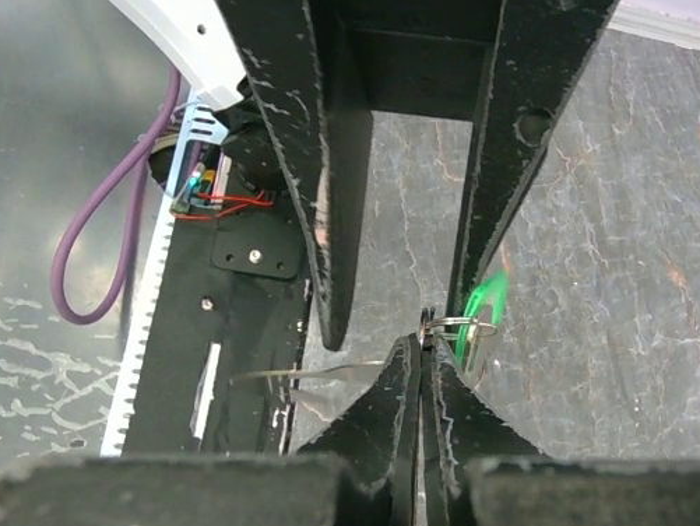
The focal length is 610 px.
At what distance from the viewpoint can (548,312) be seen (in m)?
0.514

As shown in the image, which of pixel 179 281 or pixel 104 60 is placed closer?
pixel 179 281

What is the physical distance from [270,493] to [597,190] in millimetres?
579

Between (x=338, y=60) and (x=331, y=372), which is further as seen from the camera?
(x=331, y=372)

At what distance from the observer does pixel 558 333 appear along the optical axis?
510mm

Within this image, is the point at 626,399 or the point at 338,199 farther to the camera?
the point at 626,399

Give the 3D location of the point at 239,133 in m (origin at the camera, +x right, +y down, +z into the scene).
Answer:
(-0.071, -0.085, 0.415)

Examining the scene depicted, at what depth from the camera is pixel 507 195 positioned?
5.67 inches

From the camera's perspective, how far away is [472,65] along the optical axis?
162mm

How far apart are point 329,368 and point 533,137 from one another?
1.215 feet

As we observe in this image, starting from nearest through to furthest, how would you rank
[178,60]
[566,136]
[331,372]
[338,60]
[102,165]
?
[338,60]
[178,60]
[331,372]
[102,165]
[566,136]

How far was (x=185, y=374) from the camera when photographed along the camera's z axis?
18.66 inches

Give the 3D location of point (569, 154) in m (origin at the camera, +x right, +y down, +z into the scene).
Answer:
(0.212, -0.105, 0.563)

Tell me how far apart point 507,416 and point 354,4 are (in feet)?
1.345

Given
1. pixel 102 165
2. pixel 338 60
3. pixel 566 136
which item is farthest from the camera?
pixel 566 136

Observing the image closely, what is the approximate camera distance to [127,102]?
1.764 feet

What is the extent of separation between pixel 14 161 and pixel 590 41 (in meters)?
0.507

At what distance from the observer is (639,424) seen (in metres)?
0.491

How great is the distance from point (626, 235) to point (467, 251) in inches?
17.77

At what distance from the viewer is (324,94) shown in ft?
0.463

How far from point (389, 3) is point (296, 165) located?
4.4cm

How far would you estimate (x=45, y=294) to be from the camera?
0.485 meters

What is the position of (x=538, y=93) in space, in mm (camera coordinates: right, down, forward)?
(40, -36, 125)
